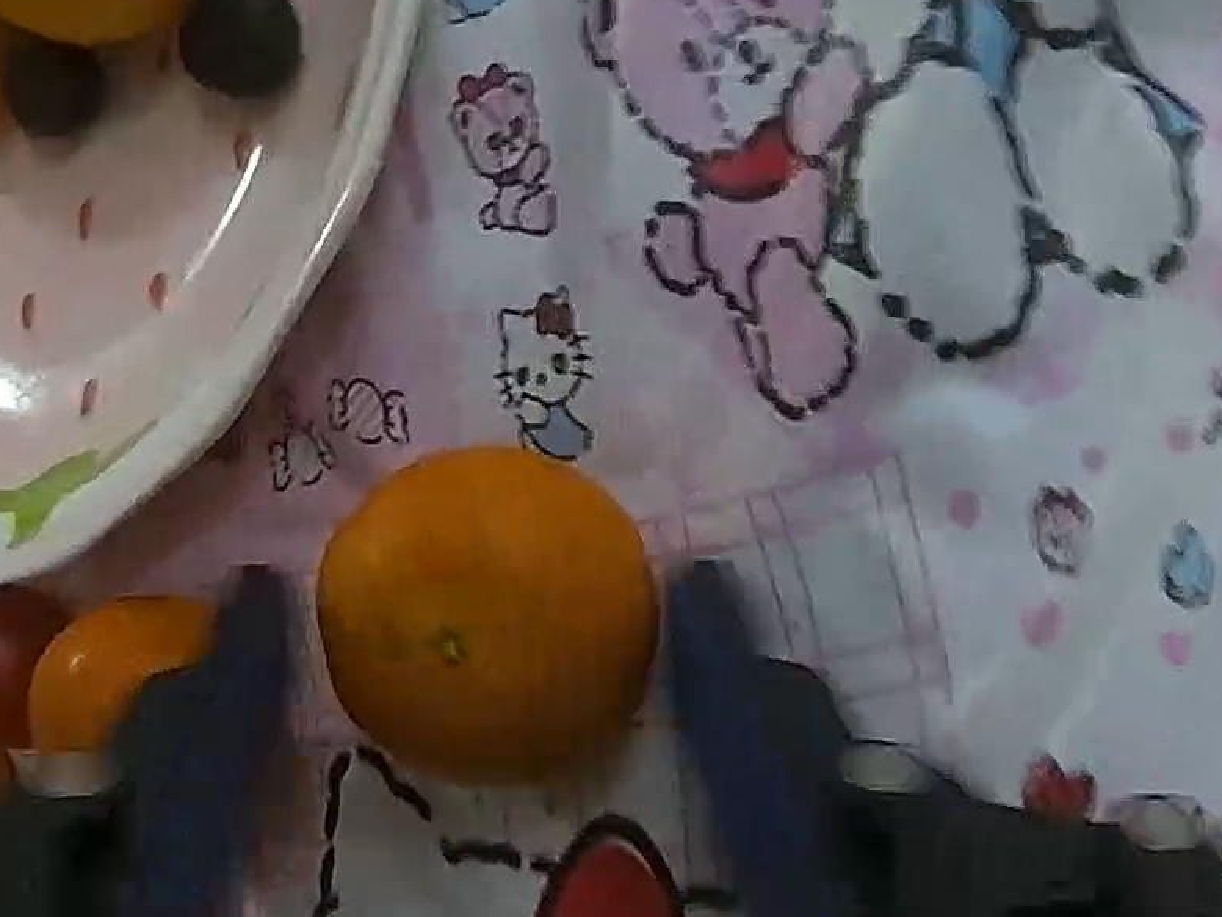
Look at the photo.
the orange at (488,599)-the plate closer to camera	the orange
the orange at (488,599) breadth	4.1 cm
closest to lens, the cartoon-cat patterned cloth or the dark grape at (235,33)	the cartoon-cat patterned cloth
